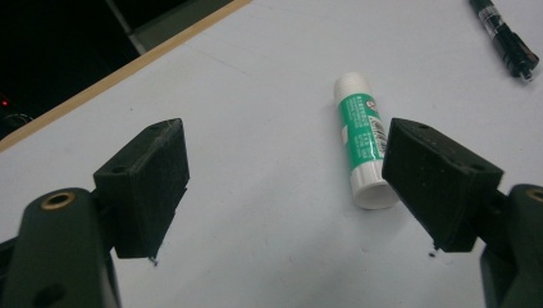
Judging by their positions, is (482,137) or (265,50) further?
(265,50)

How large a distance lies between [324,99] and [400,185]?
0.458ft

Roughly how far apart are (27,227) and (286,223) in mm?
123

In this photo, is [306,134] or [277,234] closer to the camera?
[277,234]

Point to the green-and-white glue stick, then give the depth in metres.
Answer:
(363, 137), 0.158 metres

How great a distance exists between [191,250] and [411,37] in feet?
0.833

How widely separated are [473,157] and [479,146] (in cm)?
10.7

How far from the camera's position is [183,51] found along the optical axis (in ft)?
1.198

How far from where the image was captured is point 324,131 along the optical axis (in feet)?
0.669

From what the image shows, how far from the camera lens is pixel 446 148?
0.271 feet

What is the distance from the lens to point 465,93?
0.191 m

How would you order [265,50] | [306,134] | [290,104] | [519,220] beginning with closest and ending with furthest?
[519,220] < [306,134] < [290,104] < [265,50]

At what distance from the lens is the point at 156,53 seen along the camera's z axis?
17.15 inches

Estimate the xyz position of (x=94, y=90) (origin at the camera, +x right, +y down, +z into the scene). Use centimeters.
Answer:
(-26.1, -9.4, 40.6)

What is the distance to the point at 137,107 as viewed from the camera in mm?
302

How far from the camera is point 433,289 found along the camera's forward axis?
123 mm

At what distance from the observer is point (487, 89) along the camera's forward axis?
18.8 centimetres

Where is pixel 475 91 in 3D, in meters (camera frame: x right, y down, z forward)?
(0.140, -0.043, 0.189)
